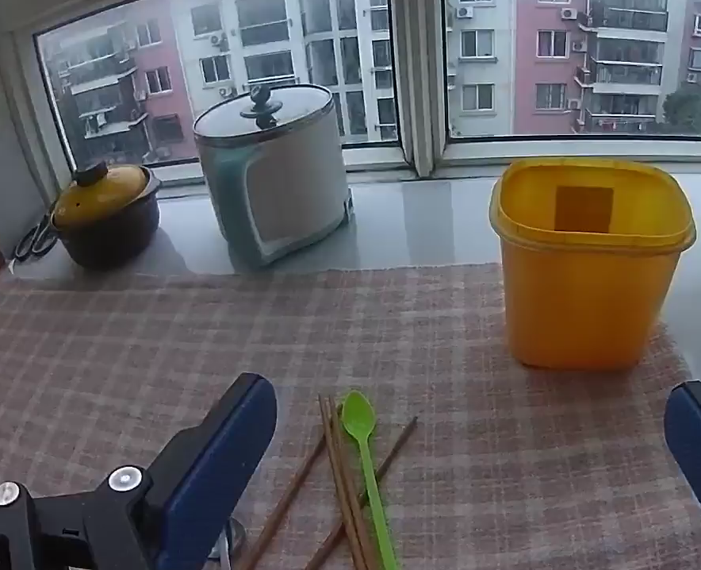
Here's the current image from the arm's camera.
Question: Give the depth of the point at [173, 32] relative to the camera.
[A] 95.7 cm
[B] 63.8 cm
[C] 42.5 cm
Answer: B

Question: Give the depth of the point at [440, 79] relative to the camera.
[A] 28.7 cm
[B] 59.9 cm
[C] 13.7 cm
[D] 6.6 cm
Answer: B

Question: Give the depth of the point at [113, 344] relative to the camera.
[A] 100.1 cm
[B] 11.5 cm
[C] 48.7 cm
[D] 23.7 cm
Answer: C

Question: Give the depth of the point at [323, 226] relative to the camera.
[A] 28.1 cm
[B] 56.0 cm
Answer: B

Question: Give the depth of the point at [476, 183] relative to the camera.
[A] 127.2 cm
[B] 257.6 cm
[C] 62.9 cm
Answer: C

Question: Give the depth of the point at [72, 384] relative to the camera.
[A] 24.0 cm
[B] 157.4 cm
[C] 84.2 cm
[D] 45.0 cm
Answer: D

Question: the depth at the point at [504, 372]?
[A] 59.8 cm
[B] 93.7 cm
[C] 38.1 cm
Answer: C

